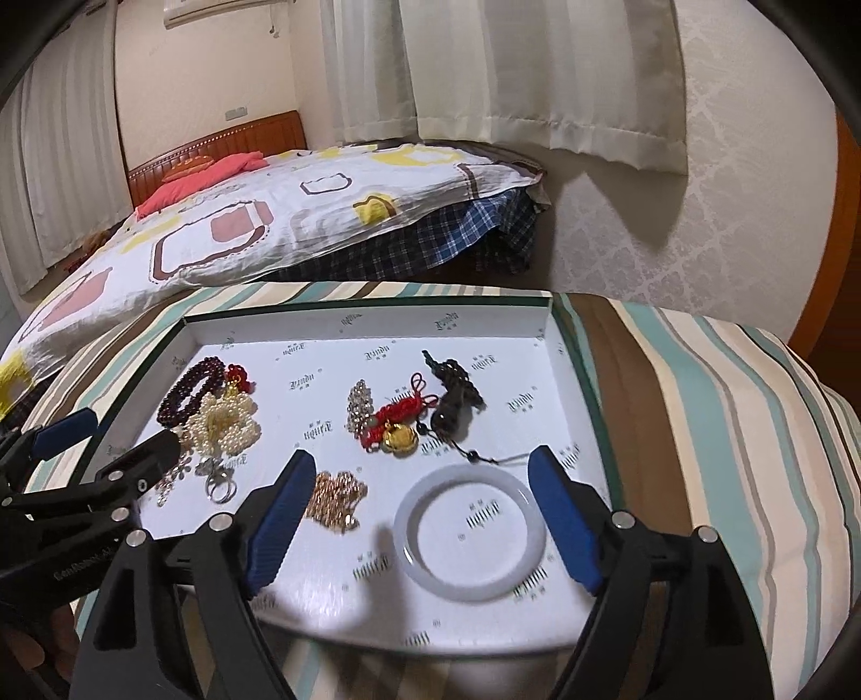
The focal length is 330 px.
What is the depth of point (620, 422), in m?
0.176
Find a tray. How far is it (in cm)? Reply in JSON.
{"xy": [345, 589], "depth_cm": 12.2}
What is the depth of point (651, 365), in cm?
20.3
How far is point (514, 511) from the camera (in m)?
0.146
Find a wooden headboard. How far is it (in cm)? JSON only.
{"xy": [273, 134], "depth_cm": 181.4}
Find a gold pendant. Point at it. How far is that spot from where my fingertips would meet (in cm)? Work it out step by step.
Where the fingertips would meet: at (422, 460), depth ≈ 12.9 cm
Gold pendant: at (399, 438), depth ≈ 17.7 cm
Ahead = object depth - fingertip depth = 17.7 - 12.9 = 4.8 cm
Right of the fingertips ≈ -1.2 cm
Down from the fingertips ≈ 0.1 cm
Total distance = √(ahead² + right² + down²) = √(4.8² + (-1.2)² + 0.1²) = 4.9 cm
